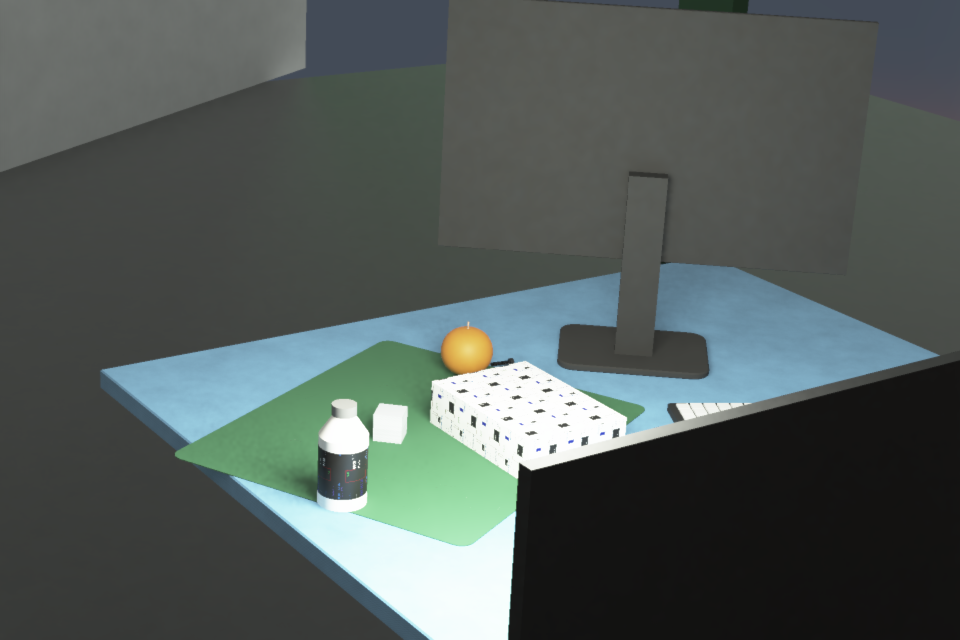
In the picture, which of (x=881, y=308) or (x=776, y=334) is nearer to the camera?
(x=776, y=334)

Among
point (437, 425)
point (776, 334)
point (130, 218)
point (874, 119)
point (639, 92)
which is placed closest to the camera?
point (437, 425)

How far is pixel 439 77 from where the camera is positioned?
24.507ft

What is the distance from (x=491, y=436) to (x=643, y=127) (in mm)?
543

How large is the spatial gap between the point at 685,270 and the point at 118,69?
3.75 meters

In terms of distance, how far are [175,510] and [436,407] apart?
1438 mm

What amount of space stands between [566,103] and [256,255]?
277.3 cm

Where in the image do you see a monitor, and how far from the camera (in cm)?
(652, 150), 254.6 cm

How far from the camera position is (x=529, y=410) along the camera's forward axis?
228.6cm

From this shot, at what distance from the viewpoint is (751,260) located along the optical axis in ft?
8.50

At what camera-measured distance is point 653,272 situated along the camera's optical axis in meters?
2.58

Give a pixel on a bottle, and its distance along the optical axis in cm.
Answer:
[342,459], 210.0 cm

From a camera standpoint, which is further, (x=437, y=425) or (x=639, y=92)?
(x=639, y=92)

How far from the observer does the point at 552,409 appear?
229.2cm

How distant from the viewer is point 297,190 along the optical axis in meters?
5.83

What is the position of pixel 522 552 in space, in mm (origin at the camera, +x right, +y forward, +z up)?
(40, 1680, -217)

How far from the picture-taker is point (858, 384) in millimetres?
1884

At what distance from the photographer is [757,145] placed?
2.53 meters

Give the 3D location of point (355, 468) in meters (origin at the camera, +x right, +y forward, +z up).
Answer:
(-0.146, 2.110, -0.174)
